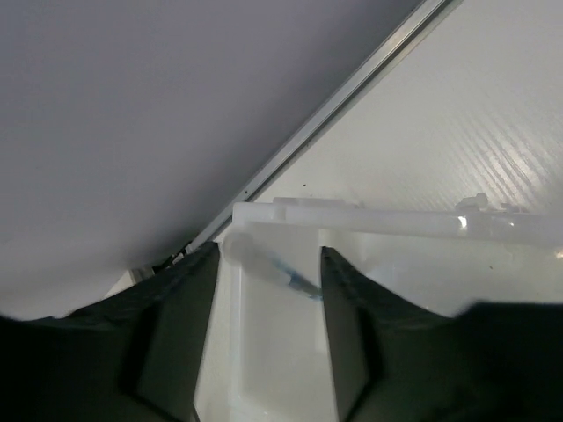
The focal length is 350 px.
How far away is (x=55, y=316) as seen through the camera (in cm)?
43.9

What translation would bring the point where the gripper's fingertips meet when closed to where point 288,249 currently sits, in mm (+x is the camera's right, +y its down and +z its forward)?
(10, 5, 68)

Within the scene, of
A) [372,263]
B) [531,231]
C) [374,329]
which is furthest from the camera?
[372,263]

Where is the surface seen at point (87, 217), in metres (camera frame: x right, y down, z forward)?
(-0.159, 0.003, 0.281)

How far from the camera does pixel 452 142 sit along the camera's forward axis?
0.196m

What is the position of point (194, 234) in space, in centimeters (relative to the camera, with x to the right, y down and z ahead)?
(-9.6, 2.2, 38.3)

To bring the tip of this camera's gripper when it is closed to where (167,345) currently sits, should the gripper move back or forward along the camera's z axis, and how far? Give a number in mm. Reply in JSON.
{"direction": "back", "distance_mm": 63}

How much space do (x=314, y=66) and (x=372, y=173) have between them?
0.294ft

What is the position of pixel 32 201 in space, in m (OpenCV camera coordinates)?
(-0.174, -0.009, 0.238)

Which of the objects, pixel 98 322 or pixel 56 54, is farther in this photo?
pixel 56 54

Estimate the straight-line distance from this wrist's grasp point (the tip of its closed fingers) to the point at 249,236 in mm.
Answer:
45

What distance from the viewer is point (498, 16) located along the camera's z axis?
0.182 metres

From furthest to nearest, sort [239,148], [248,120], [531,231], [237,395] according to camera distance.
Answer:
[239,148], [248,120], [237,395], [531,231]

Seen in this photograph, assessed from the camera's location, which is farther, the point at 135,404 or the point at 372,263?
the point at 372,263

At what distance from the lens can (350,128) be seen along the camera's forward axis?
9.26 inches

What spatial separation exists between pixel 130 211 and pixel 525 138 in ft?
0.946

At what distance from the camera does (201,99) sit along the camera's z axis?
0.761 ft

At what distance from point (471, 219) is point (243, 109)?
0.601ft

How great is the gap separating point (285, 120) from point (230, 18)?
10.1 centimetres

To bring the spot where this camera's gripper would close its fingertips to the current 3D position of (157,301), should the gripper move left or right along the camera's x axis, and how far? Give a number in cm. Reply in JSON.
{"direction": "left", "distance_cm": 2.4}

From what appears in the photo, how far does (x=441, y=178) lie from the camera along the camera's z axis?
0.658ft

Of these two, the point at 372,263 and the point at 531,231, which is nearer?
the point at 531,231

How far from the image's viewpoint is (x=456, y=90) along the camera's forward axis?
0.639 ft

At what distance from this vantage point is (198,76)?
0.215 meters

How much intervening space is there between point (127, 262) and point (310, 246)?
0.243 m

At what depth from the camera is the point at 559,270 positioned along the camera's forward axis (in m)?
0.166

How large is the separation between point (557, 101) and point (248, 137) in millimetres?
200
